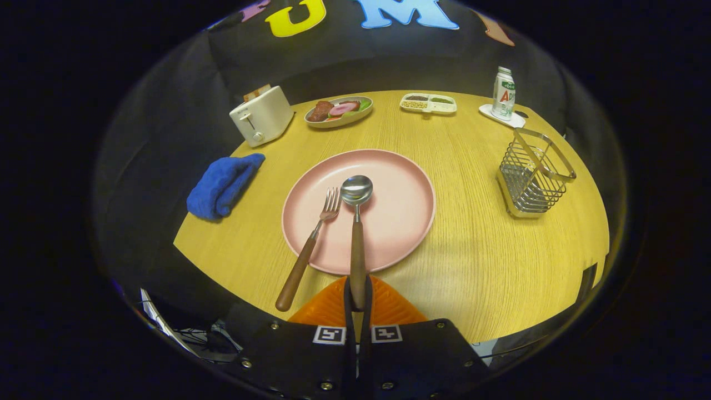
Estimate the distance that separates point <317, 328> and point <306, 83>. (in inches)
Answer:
~29.2 inches.
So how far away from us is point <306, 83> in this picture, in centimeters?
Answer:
~49.1 centimeters.
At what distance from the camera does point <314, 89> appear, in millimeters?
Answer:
~521 millimeters.
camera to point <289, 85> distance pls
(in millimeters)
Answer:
~484 millimeters.
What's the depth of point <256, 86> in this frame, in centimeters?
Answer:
~44.4 centimeters.
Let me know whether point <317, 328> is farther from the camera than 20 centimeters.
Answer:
Nope.
